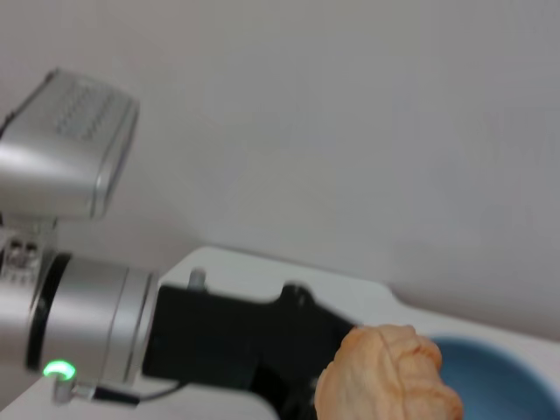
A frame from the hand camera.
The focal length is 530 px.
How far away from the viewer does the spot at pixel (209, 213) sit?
approx. 778 mm
